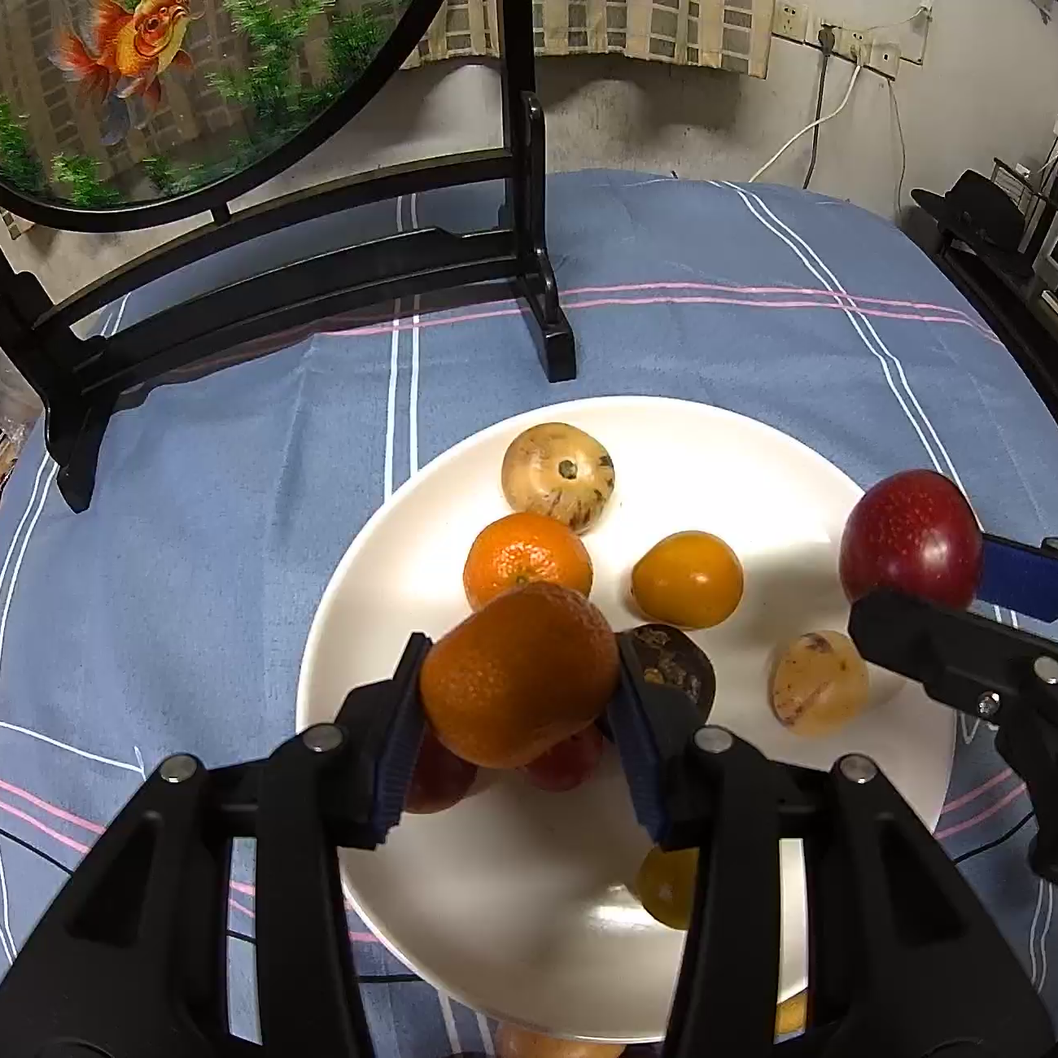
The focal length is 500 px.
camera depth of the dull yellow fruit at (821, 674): 149 millimeters
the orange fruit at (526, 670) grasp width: 42 millimeters
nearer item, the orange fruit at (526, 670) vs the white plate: the orange fruit
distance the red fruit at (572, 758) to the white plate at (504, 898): 63 millimeters
